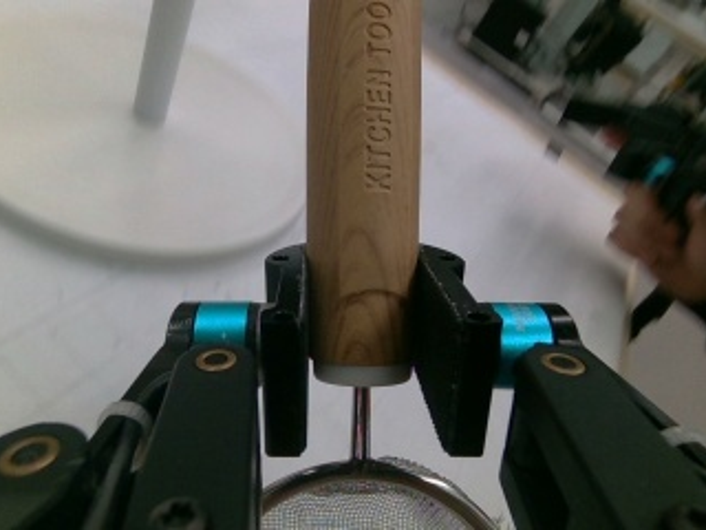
Q1. Pixel (685, 330) — depth in metres? Roughly is fine.
A1. 0.44 metres

Q2. Pixel (73, 497) — depth in metres? Roughly is fine.
A2. 0.05 metres

Q3. Pixel (559, 210) — depth in metres? Roughly is fine.
A3. 0.48 metres

